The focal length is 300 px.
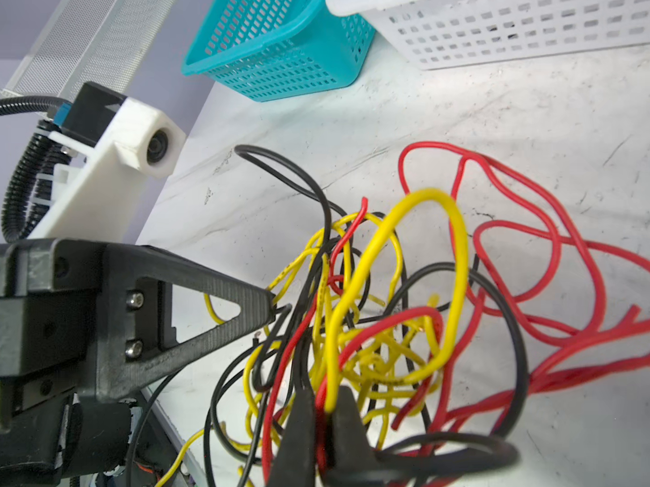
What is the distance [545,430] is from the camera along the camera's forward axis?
0.529 feet

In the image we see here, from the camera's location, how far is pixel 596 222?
176 mm

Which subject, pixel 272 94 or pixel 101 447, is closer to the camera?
pixel 101 447

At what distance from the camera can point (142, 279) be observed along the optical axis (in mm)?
144

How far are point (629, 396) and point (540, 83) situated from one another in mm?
193

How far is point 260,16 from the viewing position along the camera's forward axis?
1.475ft

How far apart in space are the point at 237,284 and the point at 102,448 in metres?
0.288

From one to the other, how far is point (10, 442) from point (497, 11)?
46.1cm

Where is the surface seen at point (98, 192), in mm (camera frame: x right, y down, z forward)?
(-115, -24, 151)

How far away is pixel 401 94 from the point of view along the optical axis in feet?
0.964

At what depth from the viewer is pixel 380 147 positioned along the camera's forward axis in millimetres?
286

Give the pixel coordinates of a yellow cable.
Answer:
(362, 268)

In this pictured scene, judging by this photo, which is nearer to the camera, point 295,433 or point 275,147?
point 295,433

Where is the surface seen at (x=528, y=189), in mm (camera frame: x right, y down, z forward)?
(136, -34, 202)

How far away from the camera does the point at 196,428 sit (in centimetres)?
30.4

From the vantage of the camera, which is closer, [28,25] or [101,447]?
[101,447]

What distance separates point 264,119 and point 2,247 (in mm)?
362

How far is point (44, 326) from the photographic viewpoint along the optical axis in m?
0.118
